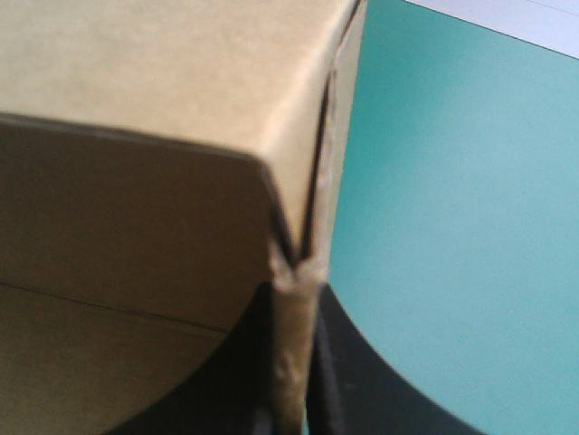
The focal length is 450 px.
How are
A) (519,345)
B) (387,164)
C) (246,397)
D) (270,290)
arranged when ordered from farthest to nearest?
1. (387,164)
2. (519,345)
3. (270,290)
4. (246,397)

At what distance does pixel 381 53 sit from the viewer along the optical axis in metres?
0.375

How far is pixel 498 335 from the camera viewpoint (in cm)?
25.7

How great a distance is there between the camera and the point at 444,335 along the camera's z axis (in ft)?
0.843

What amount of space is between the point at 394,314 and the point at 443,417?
8.15 inches

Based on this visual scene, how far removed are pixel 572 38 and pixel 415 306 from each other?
26.9cm

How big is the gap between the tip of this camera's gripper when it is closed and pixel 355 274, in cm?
16.1

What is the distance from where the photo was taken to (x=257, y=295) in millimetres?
109

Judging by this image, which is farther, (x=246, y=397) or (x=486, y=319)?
(x=486, y=319)

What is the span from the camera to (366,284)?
274 mm

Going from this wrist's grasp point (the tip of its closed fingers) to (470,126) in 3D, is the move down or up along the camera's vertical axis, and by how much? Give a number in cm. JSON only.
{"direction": "up", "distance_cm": 8.6}

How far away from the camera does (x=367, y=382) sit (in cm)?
7.4

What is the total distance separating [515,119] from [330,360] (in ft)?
1.062

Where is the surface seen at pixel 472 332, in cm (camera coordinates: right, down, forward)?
(10.5, 7.8, 25.8)

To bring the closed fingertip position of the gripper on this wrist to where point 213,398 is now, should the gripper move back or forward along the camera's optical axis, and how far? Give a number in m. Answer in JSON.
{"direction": "back", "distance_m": 0.054}

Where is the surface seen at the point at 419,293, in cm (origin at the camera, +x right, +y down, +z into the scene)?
(7.9, 5.9, 27.2)

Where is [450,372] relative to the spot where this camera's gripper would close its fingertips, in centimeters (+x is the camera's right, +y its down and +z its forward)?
(8.6, 6.3, 12.3)

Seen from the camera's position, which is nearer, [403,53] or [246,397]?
[246,397]

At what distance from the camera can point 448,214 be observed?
0.305 meters

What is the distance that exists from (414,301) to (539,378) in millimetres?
74

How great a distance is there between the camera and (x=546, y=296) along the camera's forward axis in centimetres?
27.2

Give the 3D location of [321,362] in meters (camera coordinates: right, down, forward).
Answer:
(0.006, 0.030, 0.082)

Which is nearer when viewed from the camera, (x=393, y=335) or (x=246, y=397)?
(x=246, y=397)

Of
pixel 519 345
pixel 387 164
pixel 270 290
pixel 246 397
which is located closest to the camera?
pixel 246 397

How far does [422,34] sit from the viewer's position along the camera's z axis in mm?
380

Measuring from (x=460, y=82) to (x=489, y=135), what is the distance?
0.171 ft
